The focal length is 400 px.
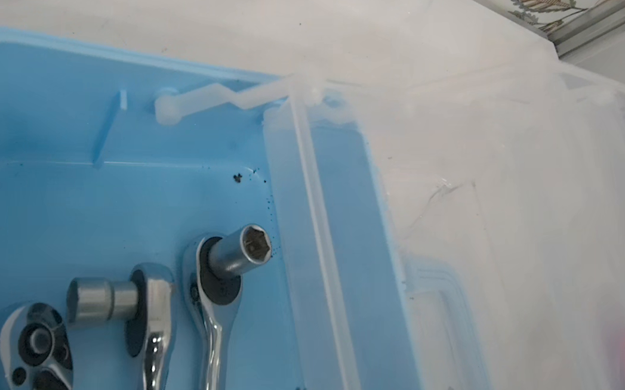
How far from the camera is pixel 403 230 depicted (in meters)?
0.285

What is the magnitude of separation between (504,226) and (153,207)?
29.6 centimetres

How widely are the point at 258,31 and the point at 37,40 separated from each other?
17.1 cm

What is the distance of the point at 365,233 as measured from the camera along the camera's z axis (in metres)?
0.171

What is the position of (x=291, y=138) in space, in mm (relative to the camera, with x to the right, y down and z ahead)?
(-8, -16, 124)

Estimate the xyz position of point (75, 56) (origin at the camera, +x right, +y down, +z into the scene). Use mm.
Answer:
(-72, -39, 112)

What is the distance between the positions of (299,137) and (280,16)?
18.6cm

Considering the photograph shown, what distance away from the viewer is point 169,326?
0.151 meters

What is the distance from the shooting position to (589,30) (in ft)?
1.949

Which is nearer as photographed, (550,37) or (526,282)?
(526,282)

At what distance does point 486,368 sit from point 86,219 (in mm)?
273

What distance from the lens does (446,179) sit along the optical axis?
0.335 meters

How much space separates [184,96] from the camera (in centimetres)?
13.6

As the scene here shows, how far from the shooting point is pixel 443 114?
361 millimetres

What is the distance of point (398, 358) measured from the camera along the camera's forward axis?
0.521 ft

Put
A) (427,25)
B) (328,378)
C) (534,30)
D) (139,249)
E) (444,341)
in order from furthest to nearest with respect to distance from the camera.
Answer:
(534,30), (427,25), (444,341), (139,249), (328,378)

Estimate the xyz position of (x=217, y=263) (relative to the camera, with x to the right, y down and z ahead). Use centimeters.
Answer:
(-4.2, 2.8, 16.8)

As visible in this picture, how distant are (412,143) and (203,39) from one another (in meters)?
0.174

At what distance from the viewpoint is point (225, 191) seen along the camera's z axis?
20.8cm

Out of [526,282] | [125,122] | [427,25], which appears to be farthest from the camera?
[427,25]

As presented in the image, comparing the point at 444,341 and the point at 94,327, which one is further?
the point at 444,341
